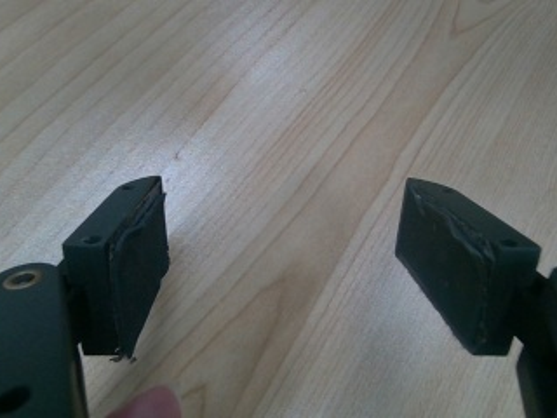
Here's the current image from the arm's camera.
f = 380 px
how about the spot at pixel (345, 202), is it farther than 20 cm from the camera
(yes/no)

No.

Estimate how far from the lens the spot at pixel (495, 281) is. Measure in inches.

About 2.9 in.

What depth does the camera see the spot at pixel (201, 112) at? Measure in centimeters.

The camera is 13.4 cm from the spot at pixel (201, 112).

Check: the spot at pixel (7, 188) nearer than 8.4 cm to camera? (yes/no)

No.

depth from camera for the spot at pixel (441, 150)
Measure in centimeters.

Approximately 15.4 cm.

